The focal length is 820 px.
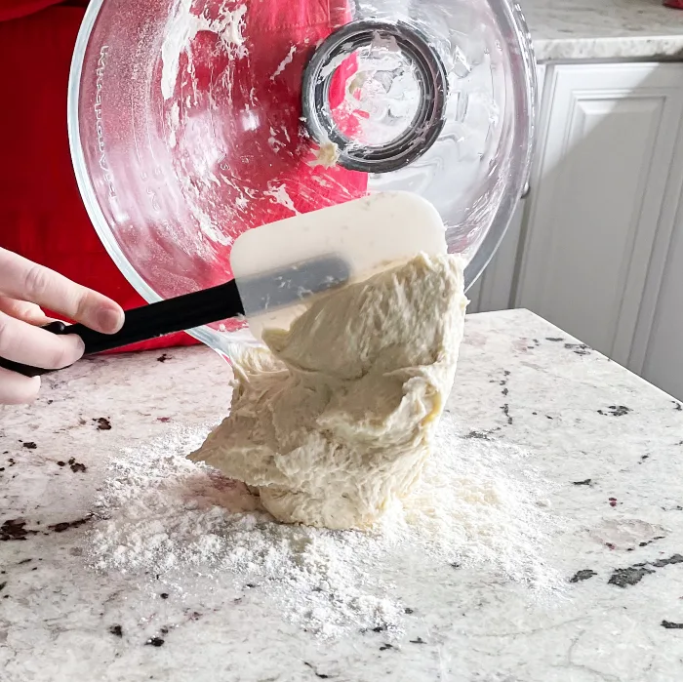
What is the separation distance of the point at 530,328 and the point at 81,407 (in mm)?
553

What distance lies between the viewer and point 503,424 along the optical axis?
841mm

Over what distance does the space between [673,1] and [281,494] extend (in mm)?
1721

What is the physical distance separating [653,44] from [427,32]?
1.09 meters

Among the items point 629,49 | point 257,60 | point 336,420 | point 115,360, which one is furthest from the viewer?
point 629,49

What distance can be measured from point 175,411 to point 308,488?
0.79 ft

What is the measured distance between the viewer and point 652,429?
831 millimetres

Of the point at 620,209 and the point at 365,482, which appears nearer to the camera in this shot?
the point at 365,482

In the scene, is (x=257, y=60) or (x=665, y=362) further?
(x=665, y=362)

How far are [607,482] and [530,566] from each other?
0.15 meters

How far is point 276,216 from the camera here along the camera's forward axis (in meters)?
0.75

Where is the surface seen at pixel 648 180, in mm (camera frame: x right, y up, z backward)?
(641, 334, -1720)

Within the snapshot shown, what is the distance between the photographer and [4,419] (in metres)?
0.81

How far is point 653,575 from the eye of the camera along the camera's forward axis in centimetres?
63

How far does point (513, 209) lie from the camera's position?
693 millimetres

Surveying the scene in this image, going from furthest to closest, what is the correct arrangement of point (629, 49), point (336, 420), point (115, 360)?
point (629, 49)
point (115, 360)
point (336, 420)

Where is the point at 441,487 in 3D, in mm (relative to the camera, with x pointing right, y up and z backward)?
(90, -132, -740)

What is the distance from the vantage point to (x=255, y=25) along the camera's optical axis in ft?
2.40

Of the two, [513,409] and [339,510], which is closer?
[339,510]

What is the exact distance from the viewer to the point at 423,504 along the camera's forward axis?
2.34ft

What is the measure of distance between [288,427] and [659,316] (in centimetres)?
142

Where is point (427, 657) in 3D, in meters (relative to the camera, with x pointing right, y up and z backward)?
(0.06, -0.21, -0.54)

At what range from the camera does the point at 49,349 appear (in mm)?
621
